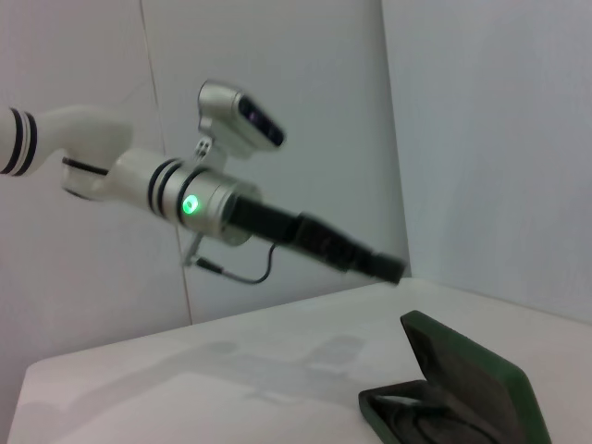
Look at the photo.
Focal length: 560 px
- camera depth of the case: 372 mm.
